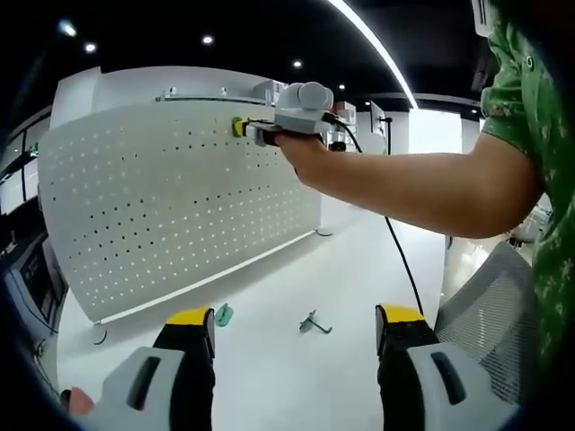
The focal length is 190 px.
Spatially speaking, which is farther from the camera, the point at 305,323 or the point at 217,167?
the point at 217,167

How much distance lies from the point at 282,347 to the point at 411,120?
20.464 feet

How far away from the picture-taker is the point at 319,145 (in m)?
0.253

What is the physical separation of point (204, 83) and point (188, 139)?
2.879m

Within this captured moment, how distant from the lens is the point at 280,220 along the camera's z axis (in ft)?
1.655

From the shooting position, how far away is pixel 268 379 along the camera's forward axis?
0.181 m

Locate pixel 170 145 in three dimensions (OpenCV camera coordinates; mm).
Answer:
(-210, -128, 260)

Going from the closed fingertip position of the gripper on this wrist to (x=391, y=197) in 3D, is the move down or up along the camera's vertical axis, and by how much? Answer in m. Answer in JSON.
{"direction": "up", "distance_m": 0.076}

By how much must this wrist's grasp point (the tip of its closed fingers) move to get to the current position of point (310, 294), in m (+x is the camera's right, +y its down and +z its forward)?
(0.038, 0.093, 0.225)

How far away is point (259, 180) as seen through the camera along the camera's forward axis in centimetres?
42.3

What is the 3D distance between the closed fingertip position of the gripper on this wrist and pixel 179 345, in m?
0.080

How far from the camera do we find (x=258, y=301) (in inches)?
13.00

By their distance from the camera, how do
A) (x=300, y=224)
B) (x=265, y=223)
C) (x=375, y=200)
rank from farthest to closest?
1. (x=300, y=224)
2. (x=265, y=223)
3. (x=375, y=200)

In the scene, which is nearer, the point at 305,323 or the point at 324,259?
the point at 305,323

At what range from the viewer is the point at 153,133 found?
0.229 metres

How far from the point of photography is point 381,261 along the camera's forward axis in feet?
1.451

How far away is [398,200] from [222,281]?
369mm

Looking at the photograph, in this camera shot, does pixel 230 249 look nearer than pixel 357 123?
Yes

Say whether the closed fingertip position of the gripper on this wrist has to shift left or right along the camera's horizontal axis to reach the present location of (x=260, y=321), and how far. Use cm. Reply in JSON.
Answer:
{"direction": "left", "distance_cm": 5.0}

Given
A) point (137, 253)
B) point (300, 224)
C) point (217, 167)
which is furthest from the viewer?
point (300, 224)

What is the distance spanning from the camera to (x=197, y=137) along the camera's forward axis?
29.2 cm

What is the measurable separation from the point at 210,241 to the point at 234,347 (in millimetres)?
218

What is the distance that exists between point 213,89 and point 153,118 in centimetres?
289.4

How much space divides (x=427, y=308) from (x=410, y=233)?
0.380m

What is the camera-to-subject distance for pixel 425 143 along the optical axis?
4.172m

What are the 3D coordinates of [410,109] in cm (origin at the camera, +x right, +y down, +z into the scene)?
(354.6, -334.5, 418.4)

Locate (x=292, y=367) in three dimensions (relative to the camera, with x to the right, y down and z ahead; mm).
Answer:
(0, 200, 200)
